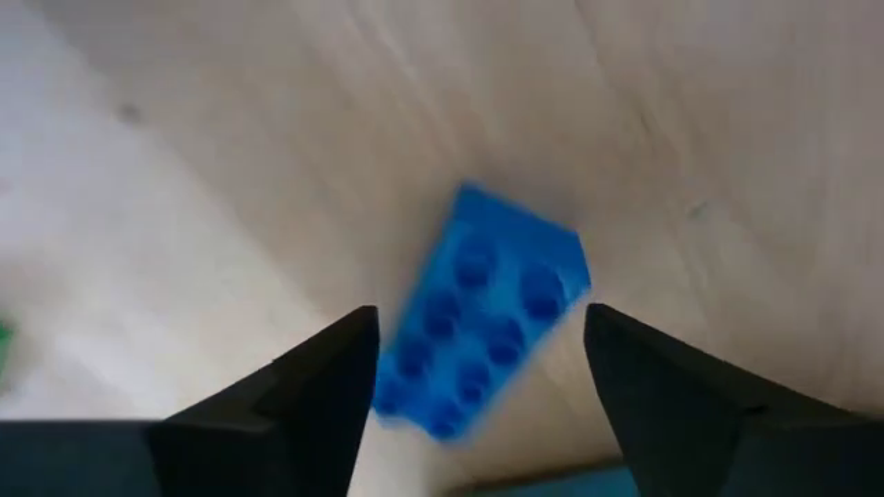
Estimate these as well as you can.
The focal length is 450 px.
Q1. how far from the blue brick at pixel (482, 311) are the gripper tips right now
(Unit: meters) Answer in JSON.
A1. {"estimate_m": 0.016}

